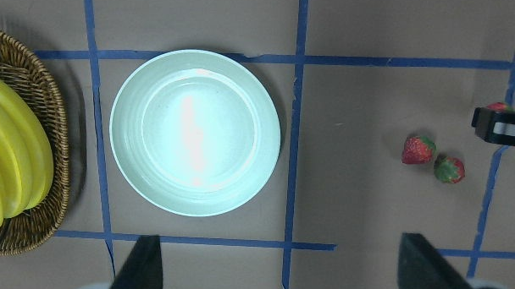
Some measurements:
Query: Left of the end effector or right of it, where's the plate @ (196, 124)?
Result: Left, no doubt.
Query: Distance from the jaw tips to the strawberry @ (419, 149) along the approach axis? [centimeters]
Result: Roughly 28.7 centimetres ahead of the tips.
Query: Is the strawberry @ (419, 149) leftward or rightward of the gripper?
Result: Right!
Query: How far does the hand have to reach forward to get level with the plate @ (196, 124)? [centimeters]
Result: 31.5 centimetres along the approach axis.
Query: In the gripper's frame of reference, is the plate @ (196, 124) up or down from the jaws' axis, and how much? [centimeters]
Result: Jog 0.2 centimetres up.
